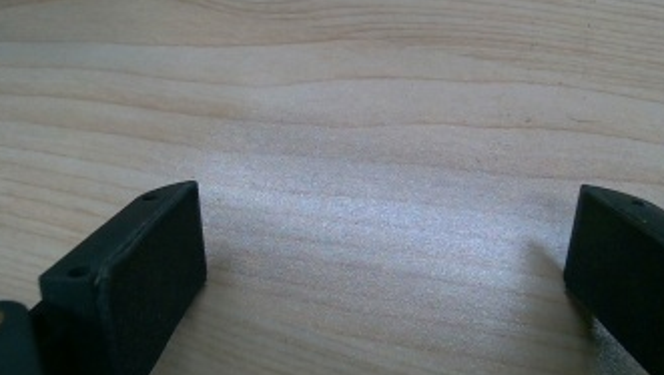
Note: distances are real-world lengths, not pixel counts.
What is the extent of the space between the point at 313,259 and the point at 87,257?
0.051 m

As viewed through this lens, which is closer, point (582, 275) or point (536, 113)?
point (582, 275)

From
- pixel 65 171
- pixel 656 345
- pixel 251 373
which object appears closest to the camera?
pixel 656 345

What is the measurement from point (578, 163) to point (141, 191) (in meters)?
0.114

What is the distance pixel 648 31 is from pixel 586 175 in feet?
0.201

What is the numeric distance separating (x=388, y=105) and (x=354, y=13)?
0.038 m

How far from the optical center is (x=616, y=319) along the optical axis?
7.5 cm

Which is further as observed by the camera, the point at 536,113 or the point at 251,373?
the point at 536,113

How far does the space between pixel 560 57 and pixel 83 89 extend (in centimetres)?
14.2

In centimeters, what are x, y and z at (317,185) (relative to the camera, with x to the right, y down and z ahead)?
(-0.3, -0.1, 11.2)

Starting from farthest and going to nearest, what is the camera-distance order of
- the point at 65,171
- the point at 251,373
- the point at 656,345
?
1. the point at 65,171
2. the point at 251,373
3. the point at 656,345

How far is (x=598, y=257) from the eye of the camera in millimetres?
79

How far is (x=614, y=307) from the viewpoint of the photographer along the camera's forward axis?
0.247 feet

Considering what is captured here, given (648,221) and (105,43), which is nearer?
(648,221)

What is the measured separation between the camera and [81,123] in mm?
122

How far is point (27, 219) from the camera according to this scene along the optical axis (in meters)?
0.110

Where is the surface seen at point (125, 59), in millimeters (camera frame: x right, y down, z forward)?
(-62, -39, 132)

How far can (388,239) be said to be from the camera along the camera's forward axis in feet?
0.345

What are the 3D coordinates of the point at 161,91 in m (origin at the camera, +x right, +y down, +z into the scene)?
(-0.049, -0.028, 0.126)

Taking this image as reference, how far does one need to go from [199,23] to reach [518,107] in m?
0.101

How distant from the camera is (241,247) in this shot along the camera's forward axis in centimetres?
10.5

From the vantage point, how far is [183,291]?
8.2 centimetres

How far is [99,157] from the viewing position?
117 mm
